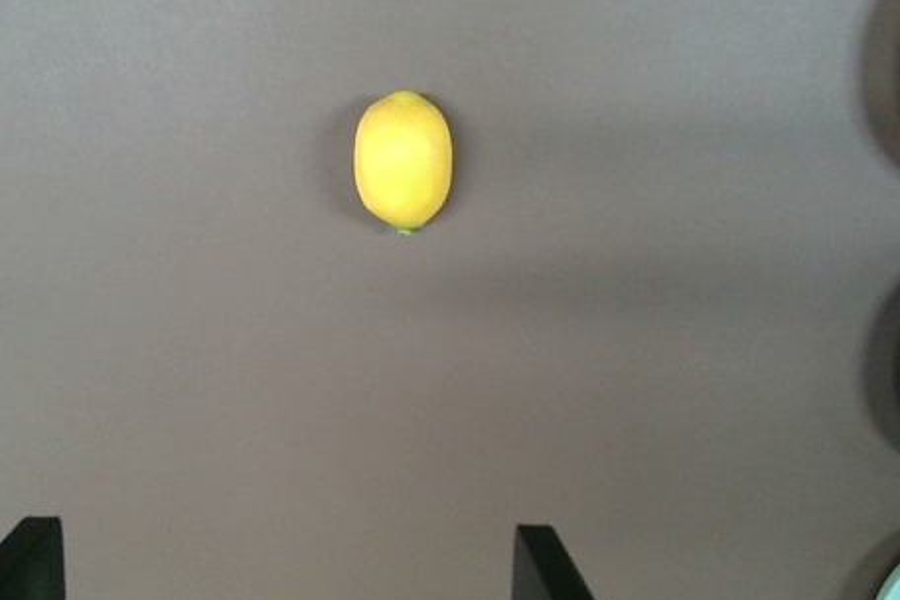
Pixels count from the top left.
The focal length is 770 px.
Q: How wide is the lemon, for grasping purposes (centimetres)? Leave out the unit.
A: 5.9
Q: Give me the longest visible dimension of the lemon. [centimetres] Leave out the unit.
A: 8.8
